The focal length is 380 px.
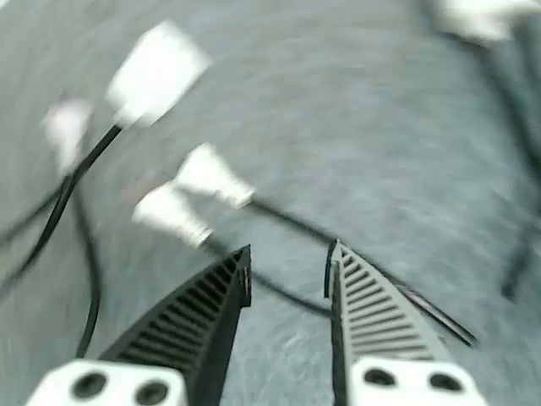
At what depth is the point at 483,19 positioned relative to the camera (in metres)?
0.171

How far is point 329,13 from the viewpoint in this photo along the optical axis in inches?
7.95

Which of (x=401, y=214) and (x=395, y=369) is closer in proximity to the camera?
(x=395, y=369)

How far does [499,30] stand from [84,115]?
0.233 metres

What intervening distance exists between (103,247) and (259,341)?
0.359ft

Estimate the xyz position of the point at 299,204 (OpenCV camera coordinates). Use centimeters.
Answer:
(1.5, 0.0, 20.1)

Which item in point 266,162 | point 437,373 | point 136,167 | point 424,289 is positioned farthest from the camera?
point 136,167

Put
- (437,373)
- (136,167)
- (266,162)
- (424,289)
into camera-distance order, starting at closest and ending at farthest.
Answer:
(437,373)
(424,289)
(266,162)
(136,167)

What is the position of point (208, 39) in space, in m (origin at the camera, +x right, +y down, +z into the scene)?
(-0.036, -0.094, 0.220)

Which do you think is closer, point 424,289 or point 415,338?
point 415,338

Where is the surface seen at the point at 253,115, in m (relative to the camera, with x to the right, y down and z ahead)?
(-0.010, -0.049, 0.211)

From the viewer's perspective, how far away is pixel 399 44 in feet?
0.629

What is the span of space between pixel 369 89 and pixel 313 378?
149 millimetres

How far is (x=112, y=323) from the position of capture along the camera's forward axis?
22.6 centimetres

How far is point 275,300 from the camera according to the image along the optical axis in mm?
202

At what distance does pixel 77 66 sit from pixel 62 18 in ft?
0.118

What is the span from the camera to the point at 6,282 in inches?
9.76

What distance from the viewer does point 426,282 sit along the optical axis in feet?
0.602

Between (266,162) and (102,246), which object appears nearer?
(266,162)

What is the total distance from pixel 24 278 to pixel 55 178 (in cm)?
6.7

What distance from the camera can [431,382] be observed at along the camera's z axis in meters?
0.074

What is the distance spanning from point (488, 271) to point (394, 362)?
126 mm

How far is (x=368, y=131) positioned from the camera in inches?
7.64
